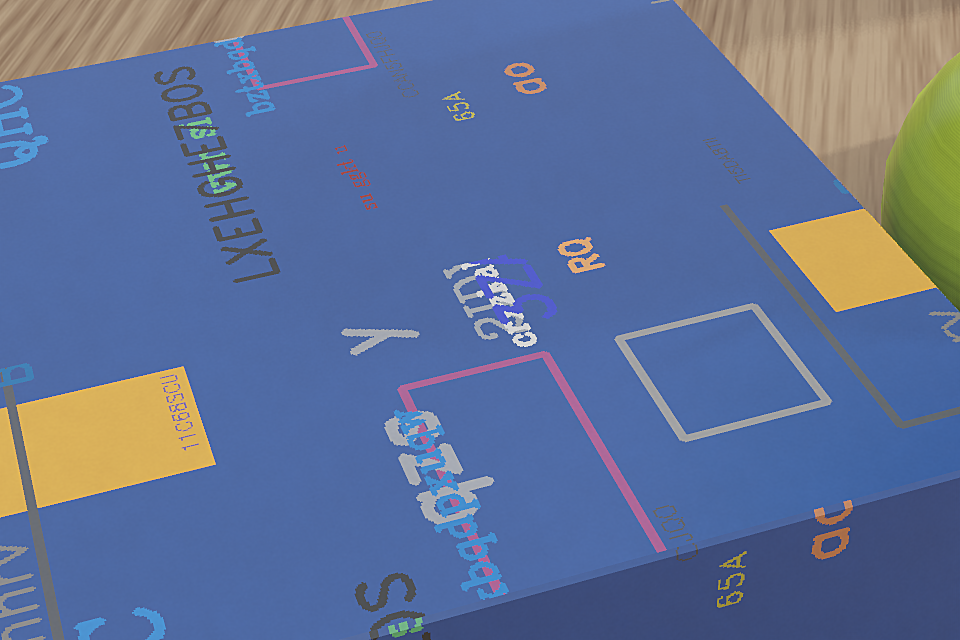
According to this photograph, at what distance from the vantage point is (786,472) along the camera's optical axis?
0.913 feet

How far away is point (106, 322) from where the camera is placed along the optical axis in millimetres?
314

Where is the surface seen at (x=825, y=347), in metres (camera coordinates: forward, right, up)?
(0.302, 0.058, -0.005)

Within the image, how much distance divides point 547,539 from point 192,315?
0.084 meters

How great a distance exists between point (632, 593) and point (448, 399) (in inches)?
1.88

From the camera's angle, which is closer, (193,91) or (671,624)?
(671,624)

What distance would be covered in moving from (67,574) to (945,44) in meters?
0.311

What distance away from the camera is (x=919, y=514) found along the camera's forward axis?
0.279 metres

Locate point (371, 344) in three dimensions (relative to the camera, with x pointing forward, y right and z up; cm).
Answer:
(30.7, -1.9, -0.4)

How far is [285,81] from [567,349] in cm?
10.8

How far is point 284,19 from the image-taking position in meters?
0.511

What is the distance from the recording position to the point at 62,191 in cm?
34.8

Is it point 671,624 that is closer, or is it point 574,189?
point 671,624

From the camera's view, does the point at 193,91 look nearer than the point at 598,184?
No

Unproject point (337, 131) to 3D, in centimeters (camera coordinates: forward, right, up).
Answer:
(36.2, -2.9, 3.8)

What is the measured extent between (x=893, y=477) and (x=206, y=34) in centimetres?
28.8

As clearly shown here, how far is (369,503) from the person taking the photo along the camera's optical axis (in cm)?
27.6

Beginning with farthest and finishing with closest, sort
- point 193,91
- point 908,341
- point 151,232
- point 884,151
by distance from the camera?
point 884,151
point 193,91
point 151,232
point 908,341

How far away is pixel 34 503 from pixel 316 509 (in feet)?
0.145

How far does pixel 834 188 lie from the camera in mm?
340

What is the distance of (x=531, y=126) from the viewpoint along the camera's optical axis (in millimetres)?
361

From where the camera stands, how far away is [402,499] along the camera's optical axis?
0.907ft

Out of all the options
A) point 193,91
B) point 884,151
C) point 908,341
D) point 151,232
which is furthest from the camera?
point 884,151
